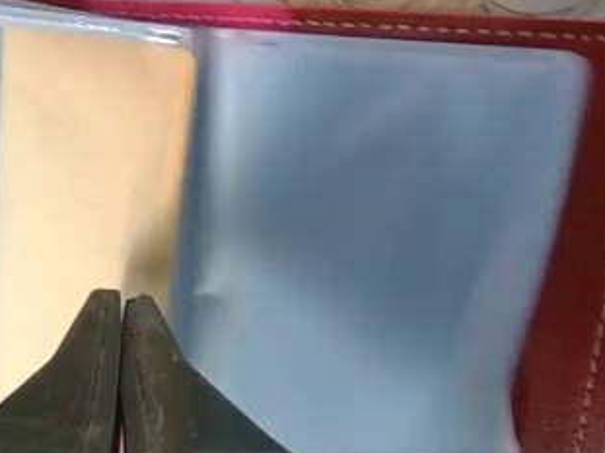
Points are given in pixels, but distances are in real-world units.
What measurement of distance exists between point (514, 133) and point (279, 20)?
0.046 metres

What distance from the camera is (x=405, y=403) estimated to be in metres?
0.148

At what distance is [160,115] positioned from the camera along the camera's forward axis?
0.139 m

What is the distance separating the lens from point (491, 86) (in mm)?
132

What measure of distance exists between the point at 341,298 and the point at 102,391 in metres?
0.058

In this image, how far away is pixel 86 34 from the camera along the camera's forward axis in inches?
5.25

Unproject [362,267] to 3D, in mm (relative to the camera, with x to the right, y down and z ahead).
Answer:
(9, 7, 142)

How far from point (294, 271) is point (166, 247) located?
0.022m

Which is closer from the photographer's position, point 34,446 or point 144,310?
point 34,446

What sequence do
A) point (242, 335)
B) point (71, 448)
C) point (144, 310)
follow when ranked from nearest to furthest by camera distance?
point (71, 448) < point (144, 310) < point (242, 335)

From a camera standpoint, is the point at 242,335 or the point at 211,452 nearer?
the point at 211,452

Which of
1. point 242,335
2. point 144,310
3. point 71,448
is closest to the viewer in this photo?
point 71,448

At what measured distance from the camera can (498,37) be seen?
0.142 meters

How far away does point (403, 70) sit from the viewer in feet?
0.441

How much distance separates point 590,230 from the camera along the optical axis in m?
0.136

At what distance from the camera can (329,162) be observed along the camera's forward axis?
14.0 centimetres

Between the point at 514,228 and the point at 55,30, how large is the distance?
3.09 inches

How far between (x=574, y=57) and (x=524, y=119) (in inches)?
0.45

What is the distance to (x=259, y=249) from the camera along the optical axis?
0.481 feet

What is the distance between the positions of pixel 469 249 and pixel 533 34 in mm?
36

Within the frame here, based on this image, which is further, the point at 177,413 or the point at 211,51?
the point at 211,51

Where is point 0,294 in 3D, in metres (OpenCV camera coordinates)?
(-0.055, 0.013, 0.147)

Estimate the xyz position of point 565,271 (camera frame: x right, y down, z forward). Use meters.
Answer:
(0.038, 0.007, 0.138)
